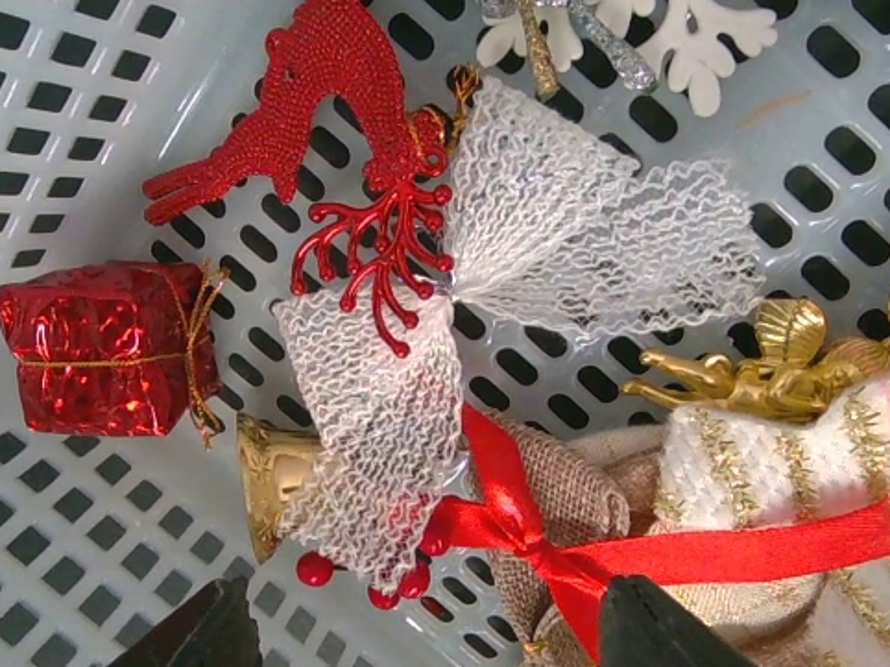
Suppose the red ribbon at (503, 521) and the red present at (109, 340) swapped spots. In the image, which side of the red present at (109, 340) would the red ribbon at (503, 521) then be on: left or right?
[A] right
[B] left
B
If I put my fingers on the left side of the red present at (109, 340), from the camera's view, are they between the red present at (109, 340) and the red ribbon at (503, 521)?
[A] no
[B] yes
A
